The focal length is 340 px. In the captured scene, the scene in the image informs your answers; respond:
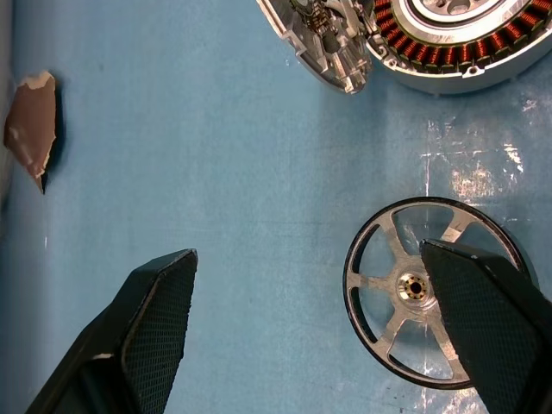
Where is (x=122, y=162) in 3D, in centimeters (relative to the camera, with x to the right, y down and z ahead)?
(-15.7, -5.2, 34.1)

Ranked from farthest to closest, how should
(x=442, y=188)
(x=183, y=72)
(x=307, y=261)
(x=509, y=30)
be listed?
(x=183, y=72) → (x=307, y=261) → (x=442, y=188) → (x=509, y=30)

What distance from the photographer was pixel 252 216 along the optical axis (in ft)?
0.79

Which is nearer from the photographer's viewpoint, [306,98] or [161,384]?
[161,384]

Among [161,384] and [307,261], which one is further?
[307,261]

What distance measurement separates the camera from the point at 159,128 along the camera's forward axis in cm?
30.4

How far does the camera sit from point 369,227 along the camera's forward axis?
0.591ft

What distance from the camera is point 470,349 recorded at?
8.1 centimetres

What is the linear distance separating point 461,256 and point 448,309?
0.057 feet

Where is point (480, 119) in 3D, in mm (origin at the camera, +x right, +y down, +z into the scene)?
(101, -47, 165)

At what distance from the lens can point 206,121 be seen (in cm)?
26.6

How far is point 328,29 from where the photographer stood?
14.7 cm

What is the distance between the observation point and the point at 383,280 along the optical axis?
0.17 m

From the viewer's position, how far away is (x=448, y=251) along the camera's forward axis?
0.287 feet

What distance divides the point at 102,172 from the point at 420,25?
1.089 feet

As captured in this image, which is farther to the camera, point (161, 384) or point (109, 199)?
point (109, 199)

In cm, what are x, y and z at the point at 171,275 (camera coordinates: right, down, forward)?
(-2.6, 1.5, 8.4)

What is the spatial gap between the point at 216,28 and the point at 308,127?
127mm

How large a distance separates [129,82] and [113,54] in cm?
4.3

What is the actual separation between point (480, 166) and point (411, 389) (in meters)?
0.12

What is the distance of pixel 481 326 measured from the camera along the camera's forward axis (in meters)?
0.08

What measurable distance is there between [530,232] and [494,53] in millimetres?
83

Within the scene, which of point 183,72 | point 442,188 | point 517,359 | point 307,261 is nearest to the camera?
point 517,359
